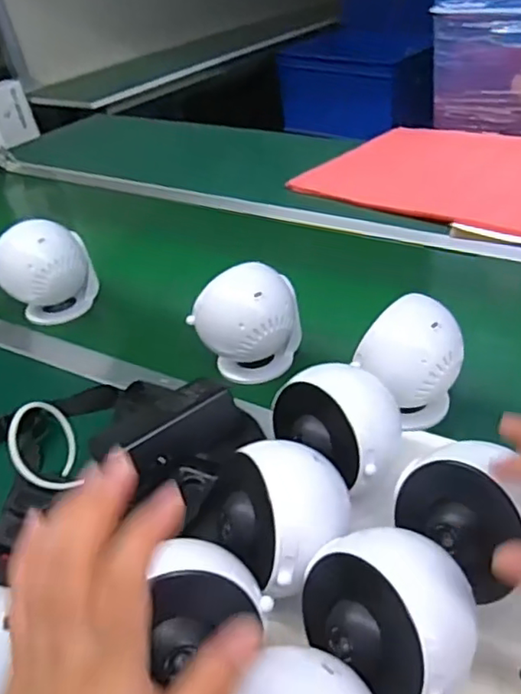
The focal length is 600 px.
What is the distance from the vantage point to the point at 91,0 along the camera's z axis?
223.7 cm

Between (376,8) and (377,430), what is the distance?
245.6 cm

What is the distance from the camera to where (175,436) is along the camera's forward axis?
1.800ft

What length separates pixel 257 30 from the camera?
250.4 cm

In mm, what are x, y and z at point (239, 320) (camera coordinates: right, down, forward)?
(-18, -25, 628)

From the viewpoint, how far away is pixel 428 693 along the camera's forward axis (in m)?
0.304

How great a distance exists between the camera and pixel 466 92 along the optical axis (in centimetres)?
120.8

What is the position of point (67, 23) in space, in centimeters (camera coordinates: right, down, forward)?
(-62.0, -106.9, 219.3)

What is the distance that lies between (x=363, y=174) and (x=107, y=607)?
1.029 m

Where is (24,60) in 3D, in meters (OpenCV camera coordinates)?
(-0.724, -0.894, 2.088)

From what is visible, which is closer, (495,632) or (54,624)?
(54,624)

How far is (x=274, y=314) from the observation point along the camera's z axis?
2.085 feet

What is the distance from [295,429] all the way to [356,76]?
2100 mm

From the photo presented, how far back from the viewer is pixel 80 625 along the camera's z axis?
234 millimetres

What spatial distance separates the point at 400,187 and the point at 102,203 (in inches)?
60.55

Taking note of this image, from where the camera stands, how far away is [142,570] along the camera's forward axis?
24.1 cm

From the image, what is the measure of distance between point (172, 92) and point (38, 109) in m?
0.535

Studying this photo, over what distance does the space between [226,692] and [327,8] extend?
2.723 meters

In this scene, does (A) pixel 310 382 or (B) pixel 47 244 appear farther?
(B) pixel 47 244

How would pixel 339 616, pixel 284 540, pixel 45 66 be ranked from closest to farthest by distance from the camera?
pixel 339 616, pixel 284 540, pixel 45 66

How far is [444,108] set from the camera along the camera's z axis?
49.26 inches

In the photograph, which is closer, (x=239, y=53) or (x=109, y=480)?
(x=109, y=480)

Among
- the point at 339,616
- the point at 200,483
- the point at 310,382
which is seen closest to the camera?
the point at 339,616
